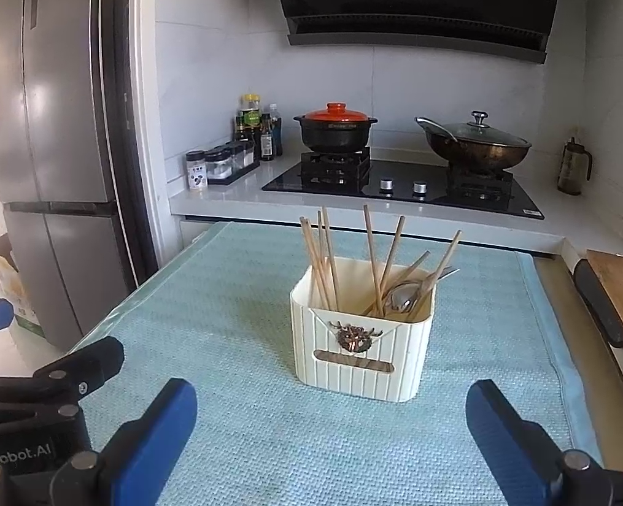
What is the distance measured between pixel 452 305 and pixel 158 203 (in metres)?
0.777

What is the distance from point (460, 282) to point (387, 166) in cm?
65.4

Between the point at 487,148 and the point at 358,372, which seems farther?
the point at 487,148

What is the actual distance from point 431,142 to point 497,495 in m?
0.933

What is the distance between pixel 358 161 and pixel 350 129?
0.338 feet

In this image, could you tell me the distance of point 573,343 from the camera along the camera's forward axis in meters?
0.496

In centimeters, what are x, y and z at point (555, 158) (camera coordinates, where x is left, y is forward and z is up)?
(-88.0, 113.8, 36.0)

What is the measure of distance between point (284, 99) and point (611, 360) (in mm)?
1326

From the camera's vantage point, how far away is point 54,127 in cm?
95.8

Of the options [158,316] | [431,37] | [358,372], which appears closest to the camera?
[358,372]

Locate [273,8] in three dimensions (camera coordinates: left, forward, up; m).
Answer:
(0.155, 1.218, 0.934)

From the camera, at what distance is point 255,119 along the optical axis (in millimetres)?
1290

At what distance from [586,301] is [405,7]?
3.221 feet

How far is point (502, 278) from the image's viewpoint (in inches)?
26.84

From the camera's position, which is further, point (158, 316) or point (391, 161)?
point (391, 161)

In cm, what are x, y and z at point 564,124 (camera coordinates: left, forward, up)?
(-89.9, 107.5, 48.1)

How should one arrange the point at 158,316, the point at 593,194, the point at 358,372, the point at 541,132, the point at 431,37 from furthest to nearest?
the point at 541,132 → the point at 431,37 → the point at 593,194 → the point at 158,316 → the point at 358,372

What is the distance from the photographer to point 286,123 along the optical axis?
1.405m

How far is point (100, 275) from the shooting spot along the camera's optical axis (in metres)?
1.147

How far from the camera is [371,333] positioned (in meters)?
0.391

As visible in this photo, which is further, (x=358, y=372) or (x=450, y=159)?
(x=450, y=159)

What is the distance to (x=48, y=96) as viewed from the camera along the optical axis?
917 mm

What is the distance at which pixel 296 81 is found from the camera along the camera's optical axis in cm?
132.1
